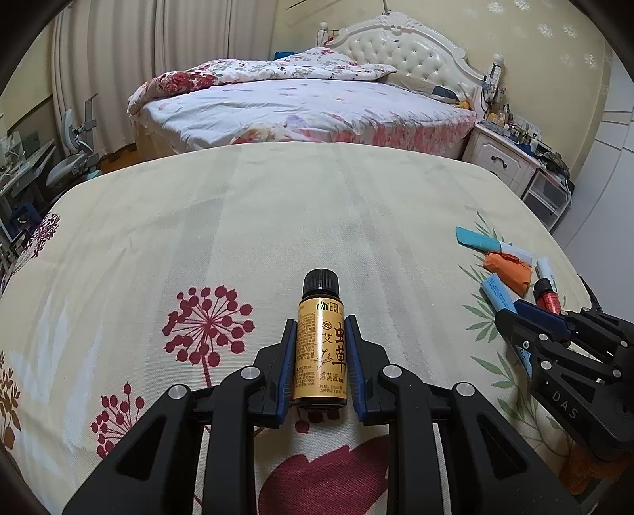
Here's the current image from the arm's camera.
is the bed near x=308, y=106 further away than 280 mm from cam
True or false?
true

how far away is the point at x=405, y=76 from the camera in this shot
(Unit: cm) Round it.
approx. 133 cm

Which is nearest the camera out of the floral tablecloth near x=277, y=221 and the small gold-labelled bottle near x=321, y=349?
the small gold-labelled bottle

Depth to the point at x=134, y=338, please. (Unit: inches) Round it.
approx. 4 in

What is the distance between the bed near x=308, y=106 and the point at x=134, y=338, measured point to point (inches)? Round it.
approx. 22 in

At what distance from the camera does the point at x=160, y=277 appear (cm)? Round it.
approx. 14 cm

